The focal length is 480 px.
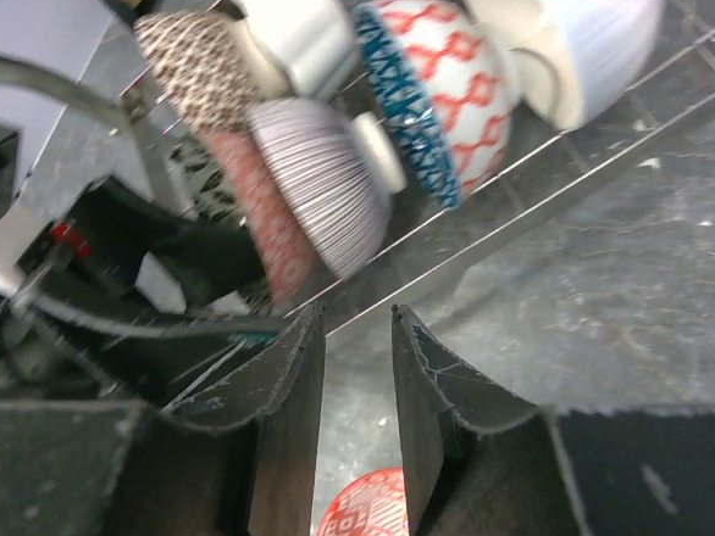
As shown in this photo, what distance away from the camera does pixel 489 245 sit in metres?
0.31

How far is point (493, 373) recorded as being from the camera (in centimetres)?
29.6

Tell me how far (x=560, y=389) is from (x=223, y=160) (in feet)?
0.74

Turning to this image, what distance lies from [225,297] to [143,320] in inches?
4.92

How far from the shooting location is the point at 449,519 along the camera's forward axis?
68 millimetres

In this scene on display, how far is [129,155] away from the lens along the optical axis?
0.50m

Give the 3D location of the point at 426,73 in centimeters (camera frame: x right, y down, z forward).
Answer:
(3.0, -8.6, 20.9)

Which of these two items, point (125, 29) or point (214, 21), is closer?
point (214, 21)

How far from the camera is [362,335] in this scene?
0.34 meters

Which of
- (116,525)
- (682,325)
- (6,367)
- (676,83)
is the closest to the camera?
(116,525)

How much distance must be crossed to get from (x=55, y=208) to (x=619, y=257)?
57.3 cm

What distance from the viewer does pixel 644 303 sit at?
26.6cm

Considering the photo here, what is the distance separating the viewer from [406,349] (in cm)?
10.8

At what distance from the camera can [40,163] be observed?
0.58 meters

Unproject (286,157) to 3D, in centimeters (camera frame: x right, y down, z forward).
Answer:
(-3.4, -5.3, 22.9)

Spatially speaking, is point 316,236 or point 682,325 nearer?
point 316,236

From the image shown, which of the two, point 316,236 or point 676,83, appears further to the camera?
point 676,83

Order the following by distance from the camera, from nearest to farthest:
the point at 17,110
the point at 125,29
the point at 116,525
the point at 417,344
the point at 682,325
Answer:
the point at 116,525
the point at 417,344
the point at 682,325
the point at 125,29
the point at 17,110

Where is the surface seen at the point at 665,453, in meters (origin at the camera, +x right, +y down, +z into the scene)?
(0.021, 0.013, 0.032)

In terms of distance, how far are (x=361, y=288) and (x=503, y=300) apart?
10.2 centimetres

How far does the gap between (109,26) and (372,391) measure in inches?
21.60

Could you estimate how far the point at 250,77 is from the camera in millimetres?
278

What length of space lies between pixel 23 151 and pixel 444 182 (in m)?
0.61
